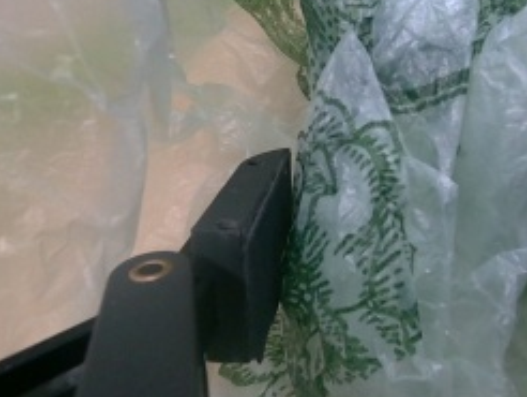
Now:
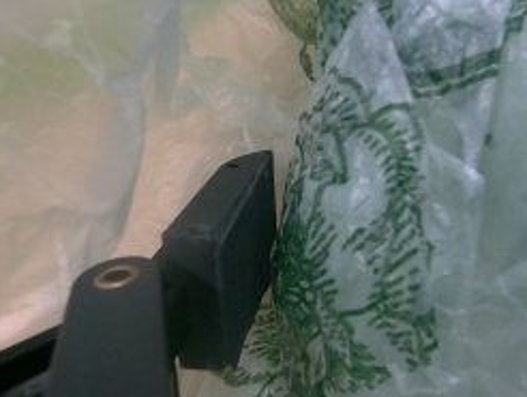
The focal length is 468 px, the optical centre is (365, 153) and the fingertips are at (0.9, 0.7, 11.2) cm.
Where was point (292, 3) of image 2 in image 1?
[286, 29]
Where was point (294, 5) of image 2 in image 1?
[288, 31]
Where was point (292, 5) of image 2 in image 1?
[286, 31]
